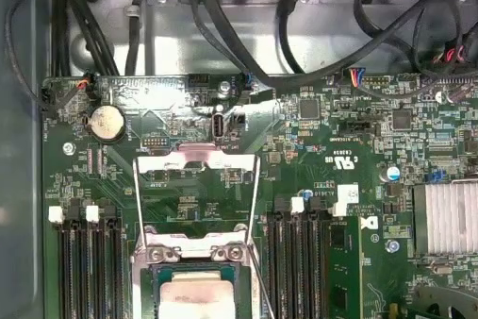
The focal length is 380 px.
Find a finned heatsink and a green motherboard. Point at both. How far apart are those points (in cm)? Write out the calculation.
Finned heatsink: at (454, 211), depth ≈ 22.0 cm
Green motherboard: at (190, 182), depth ≈ 22.5 cm
Difference across the image ≈ 15.8 cm
Depth difference = 22.5 − 22.0 = 0.5 cm
Distance = √(difference across the image² + depth difference²) = √(15.8² + 0.5²) = 15.8 cm
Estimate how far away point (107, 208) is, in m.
0.206
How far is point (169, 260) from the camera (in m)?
0.218
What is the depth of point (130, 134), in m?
0.225
